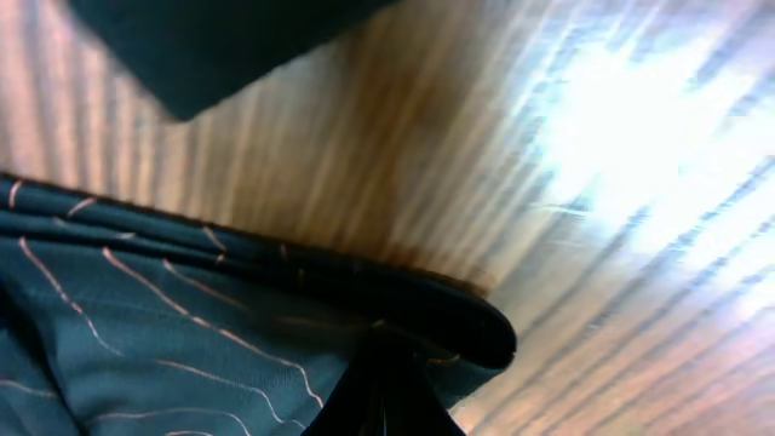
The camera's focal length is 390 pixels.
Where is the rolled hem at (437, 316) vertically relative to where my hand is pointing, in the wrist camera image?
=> Shift 16mm up to line up.
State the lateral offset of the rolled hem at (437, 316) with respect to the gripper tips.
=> I'd say 12mm right.
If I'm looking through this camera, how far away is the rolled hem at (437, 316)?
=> The depth is 86mm.
